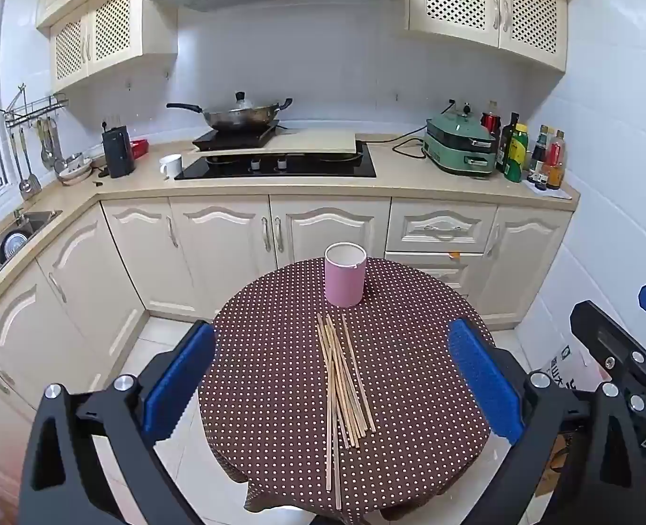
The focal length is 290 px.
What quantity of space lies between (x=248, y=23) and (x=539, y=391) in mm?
1548

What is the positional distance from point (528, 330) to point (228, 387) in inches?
56.45

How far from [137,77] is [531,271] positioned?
89.10 inches

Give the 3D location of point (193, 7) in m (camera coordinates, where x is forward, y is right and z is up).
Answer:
(0.854, -0.622, 1.155)

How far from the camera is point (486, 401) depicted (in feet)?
0.262

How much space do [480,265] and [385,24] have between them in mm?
1158

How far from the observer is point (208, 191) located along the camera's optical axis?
93.7 centimetres

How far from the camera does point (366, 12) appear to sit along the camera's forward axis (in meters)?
0.943

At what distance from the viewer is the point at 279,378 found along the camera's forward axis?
46.7 cm

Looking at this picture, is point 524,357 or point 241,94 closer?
point 241,94

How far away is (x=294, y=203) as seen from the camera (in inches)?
37.65

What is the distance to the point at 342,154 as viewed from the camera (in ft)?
3.596

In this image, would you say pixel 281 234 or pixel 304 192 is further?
pixel 281 234

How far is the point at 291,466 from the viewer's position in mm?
338

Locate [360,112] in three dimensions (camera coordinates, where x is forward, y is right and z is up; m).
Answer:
(1.262, 0.180, 0.721)

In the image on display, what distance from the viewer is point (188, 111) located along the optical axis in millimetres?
1296

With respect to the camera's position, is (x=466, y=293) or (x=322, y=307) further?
(x=466, y=293)
